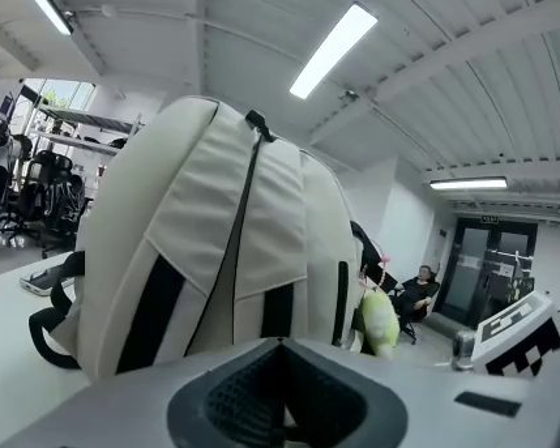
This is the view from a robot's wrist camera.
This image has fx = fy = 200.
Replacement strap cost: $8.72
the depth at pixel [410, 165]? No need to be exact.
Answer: 3249 millimeters
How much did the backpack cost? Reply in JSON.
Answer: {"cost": null, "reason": "The photo doesn't show what it cost."}
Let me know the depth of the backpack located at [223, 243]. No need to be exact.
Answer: 160 millimeters
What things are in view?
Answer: In view are a white and black backpack, a fuzzy lime-green item, a black-and-white patterned panel, office chairs, shelving, a seated person and ceiling lights.
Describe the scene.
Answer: A large white backpack with black details stands on a pale surface in a bright indoor room. Behind it are chairs and shelving on the left, and a person sitting near dark doors on the right. Long lights hang from a white ribbed ceiling.
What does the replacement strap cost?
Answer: It costs $8.72.
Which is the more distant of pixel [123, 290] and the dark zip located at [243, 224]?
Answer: The dark zip located at [243, 224]
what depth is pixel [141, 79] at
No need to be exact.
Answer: 2476 millimeters
